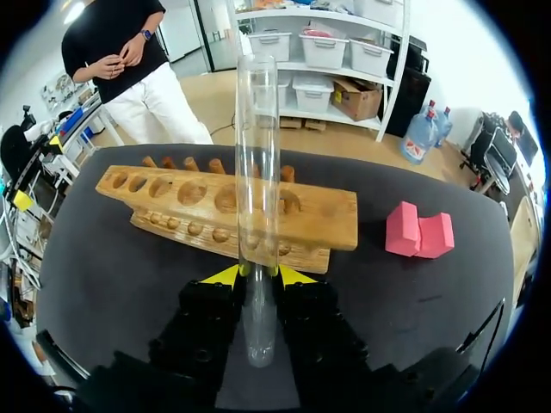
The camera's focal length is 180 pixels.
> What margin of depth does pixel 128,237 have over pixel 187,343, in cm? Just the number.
15
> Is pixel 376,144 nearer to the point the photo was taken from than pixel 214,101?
Yep
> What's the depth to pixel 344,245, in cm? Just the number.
9
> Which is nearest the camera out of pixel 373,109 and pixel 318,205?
pixel 318,205
